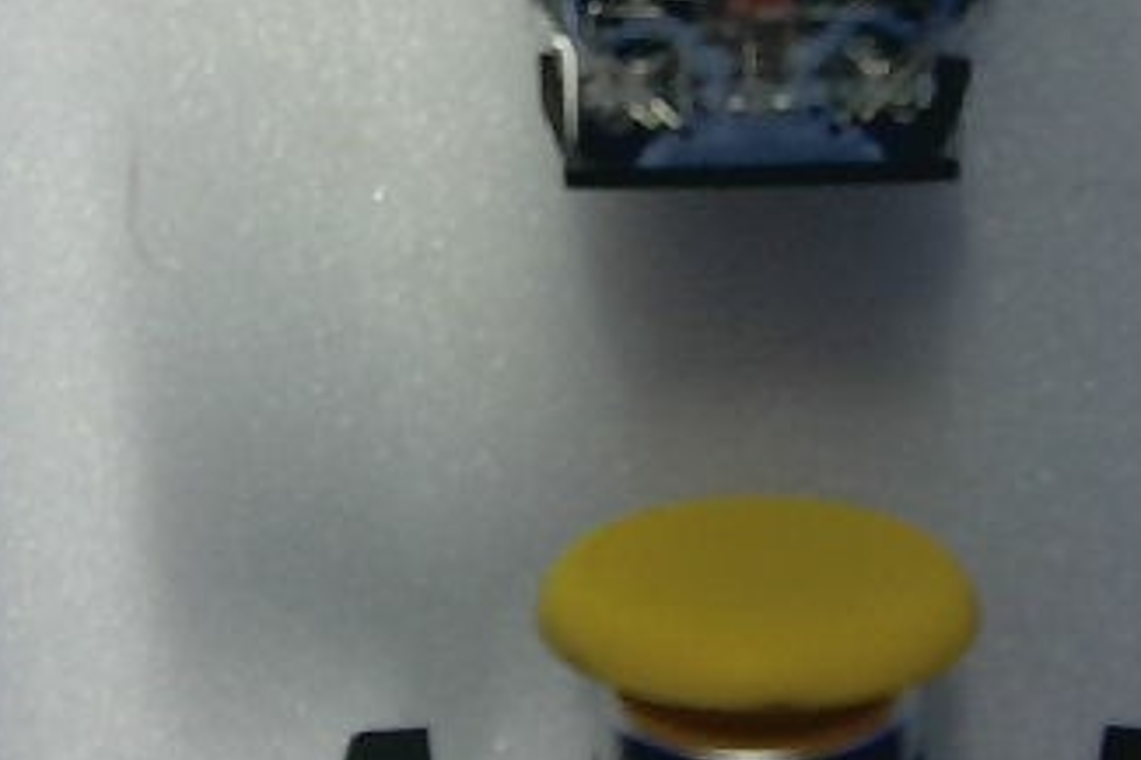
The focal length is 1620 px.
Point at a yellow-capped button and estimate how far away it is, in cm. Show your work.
Pixel: (740, 600)
Opposite edges: (540, 604), (974, 604)
Apparent span = 974 − 540 = 434 px
Real span ≈ 3.9 cm
Depth = focal length × real span / apparent span = 1620 × 3.9 / 434 = 14.6 cm
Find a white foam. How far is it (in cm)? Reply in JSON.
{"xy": [281, 362], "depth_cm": 16.1}
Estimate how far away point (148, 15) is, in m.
0.157
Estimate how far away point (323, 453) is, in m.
0.162
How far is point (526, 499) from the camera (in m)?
0.163
